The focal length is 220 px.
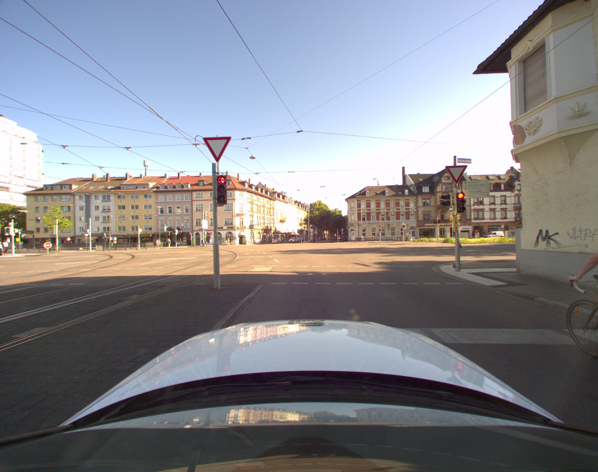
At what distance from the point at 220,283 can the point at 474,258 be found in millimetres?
14252

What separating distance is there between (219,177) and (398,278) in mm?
6585

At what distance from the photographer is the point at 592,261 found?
8.70ft

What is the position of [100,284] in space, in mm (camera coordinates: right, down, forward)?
(-6522, 1579, 7191)

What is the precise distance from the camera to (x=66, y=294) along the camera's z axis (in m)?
5.84

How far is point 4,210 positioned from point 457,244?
11225cm

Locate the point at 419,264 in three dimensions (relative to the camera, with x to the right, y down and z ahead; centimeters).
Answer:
(575, 147, 1107)

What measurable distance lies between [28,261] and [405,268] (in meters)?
28.7

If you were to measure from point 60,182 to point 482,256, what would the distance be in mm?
95686

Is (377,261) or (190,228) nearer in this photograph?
(377,261)

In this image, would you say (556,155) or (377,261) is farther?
(377,261)

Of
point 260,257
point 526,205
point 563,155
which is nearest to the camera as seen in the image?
point 563,155

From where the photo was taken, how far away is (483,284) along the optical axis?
6.73 meters

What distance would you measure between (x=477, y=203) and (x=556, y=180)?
6073 centimetres

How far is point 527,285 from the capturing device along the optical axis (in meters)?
6.14

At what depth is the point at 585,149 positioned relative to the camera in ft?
19.0

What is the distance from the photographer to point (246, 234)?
59.4 meters

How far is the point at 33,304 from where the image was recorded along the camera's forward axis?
193 inches

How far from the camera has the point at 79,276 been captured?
29.5ft

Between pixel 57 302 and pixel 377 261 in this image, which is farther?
pixel 377 261

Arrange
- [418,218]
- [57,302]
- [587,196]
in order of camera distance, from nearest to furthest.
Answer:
[57,302] < [587,196] < [418,218]

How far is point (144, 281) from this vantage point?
293 inches

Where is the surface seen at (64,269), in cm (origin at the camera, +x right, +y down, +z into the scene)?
(-1246, 178, 1170)
